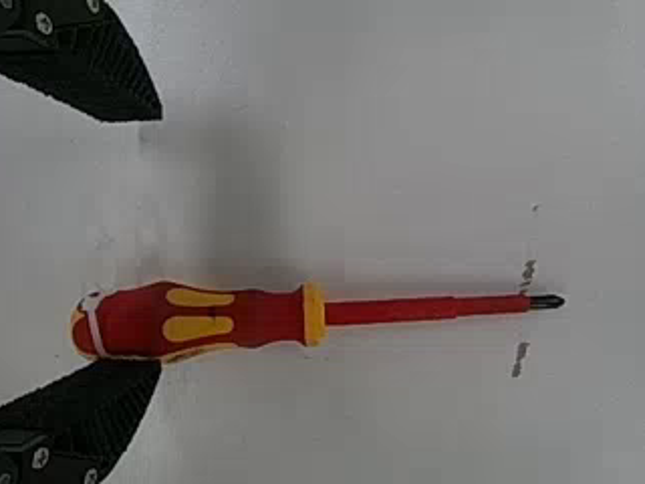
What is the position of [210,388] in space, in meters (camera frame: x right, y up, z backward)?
(-0.051, -0.066, -0.198)

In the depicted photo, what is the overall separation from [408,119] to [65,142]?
151mm

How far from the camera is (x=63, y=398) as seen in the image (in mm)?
135

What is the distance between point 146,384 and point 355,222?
0.10 m

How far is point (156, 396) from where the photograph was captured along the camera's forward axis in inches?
7.83

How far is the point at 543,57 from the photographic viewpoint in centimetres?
18.2

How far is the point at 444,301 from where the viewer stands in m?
0.18

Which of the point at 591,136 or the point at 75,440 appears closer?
the point at 75,440

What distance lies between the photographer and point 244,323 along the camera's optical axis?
6.68 inches

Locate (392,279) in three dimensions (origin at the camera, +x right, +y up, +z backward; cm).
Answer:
(3.0, -1.6, -19.2)

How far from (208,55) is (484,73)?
0.12 meters

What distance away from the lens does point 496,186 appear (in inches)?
7.37

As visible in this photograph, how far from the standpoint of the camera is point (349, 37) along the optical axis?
18.5 centimetres

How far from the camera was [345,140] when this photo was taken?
18.8 cm

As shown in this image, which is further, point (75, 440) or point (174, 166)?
point (174, 166)

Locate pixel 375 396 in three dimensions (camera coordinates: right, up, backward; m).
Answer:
(0.024, -0.069, -0.196)

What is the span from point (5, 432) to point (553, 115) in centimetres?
22.0

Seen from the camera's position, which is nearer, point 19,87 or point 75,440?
point 75,440

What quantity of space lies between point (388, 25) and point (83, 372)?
7.12 inches

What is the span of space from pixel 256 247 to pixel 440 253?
80 mm

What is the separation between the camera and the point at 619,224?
0.19 m
